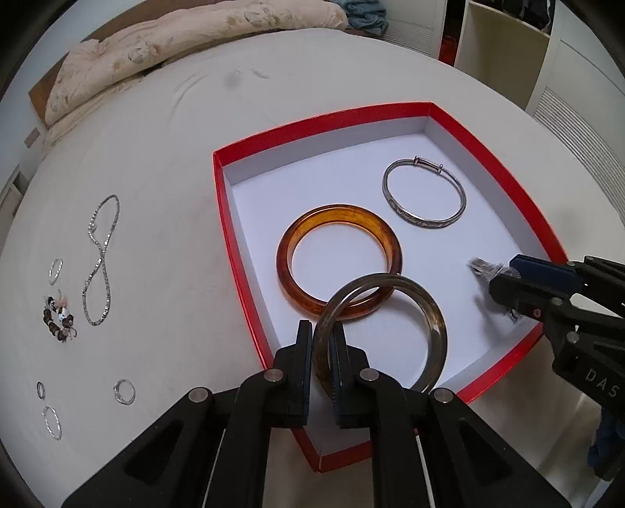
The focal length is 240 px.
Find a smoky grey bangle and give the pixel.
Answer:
(381, 332)

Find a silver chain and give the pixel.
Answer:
(100,261)

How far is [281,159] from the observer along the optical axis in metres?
0.17

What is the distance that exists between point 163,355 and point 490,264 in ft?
0.71

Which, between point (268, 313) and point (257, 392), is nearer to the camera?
point (257, 392)

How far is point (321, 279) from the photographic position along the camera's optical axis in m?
0.14

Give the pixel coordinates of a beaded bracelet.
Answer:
(59,319)

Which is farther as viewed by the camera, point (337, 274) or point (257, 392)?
point (337, 274)

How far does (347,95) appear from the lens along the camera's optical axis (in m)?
0.25

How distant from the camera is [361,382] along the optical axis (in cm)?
6.9

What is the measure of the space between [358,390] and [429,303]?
0.219ft

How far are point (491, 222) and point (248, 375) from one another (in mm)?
194

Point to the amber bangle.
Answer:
[339,262]

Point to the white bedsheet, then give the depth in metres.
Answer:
[164, 163], 0.204 metres

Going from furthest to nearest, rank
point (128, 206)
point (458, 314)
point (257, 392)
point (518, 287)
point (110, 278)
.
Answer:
point (128, 206) > point (110, 278) > point (458, 314) > point (518, 287) > point (257, 392)

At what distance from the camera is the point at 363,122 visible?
0.17m

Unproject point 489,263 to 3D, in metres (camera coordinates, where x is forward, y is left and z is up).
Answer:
(0.131, -0.114, 0.001)

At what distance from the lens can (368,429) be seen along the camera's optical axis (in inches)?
3.82

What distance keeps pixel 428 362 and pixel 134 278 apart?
20.2cm

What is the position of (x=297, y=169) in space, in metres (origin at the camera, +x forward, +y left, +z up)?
(0.173, 0.015, 0.073)

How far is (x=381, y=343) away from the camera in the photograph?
0.12 metres

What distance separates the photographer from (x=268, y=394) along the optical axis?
0.219ft

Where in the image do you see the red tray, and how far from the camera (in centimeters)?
(234,249), 12.1 centimeters
